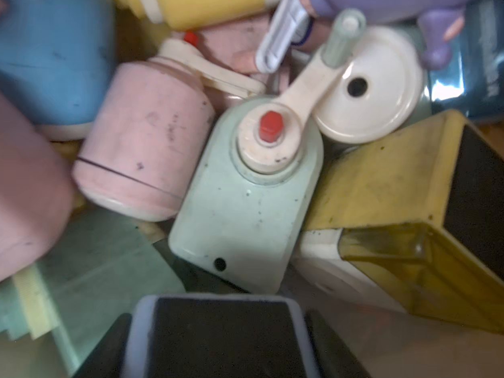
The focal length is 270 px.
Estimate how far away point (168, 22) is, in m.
0.131
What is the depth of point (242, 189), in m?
0.122
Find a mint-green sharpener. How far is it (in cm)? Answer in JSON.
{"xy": [247, 206], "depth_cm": 12.1}
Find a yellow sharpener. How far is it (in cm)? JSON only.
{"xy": [420, 206], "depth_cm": 8.4}
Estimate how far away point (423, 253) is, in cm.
8.1
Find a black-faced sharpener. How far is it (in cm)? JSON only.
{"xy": [488, 209], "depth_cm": 8.9}
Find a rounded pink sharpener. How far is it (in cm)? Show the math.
Pixel: (145, 149)
Opposite edges: (96, 117), (199, 159)
Apparent span = sqrt((199 - 96)**2 + (159 - 117)**2) = 111 px
True span ~ 4.9 cm
Depth = focal length * true span / apparent span = 270 * 4.9 / 111 = 11.9 cm
